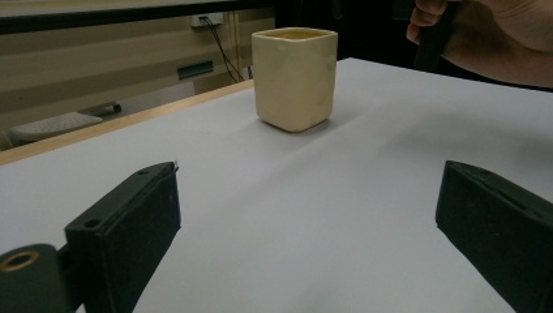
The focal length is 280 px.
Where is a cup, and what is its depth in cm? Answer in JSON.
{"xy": [292, 50], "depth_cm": 29.1}
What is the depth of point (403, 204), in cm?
23.9
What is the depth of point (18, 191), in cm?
26.8
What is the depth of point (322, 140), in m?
0.336
